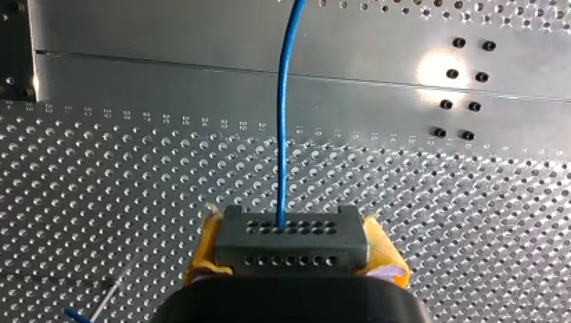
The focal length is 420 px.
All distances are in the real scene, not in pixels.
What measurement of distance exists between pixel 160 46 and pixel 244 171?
0.151 m

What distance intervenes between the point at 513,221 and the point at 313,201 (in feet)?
0.745

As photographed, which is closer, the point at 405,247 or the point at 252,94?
the point at 252,94

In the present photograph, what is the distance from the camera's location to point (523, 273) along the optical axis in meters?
0.492

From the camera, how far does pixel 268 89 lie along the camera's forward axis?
16.86 inches

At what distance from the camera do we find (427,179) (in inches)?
18.02

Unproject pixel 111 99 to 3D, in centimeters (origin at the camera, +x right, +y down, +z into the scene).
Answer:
(-17.8, -6.4, 43.0)

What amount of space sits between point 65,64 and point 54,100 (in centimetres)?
3.9

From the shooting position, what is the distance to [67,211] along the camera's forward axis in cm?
46.8

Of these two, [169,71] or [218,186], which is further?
[218,186]

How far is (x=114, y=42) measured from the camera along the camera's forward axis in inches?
16.33

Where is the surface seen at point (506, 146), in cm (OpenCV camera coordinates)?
(23.5, -1.6, 44.8)

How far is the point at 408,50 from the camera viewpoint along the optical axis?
419 millimetres

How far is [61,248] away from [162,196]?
0.137m

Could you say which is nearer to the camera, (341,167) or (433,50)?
(433,50)

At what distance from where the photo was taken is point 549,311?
0.508 m

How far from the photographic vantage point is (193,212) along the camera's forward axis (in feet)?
1.528

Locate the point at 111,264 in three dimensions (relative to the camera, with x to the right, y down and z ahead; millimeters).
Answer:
(-202, 119, 483)

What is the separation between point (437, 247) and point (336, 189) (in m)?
0.139

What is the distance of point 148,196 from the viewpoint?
1.510 ft

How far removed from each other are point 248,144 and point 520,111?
28.5cm
